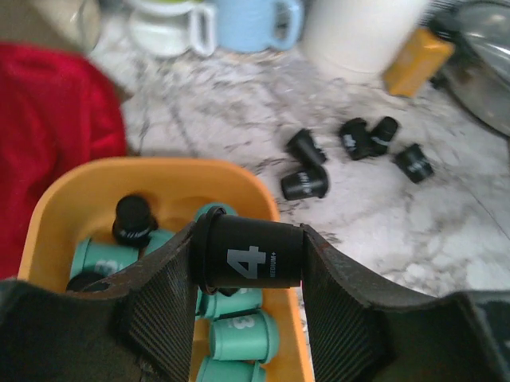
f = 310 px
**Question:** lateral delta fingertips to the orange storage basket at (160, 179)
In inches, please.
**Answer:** 2.7 inches left

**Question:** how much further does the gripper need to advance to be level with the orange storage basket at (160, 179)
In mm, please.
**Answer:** roughly 86 millimetres

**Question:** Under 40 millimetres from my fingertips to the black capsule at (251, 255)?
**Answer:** yes

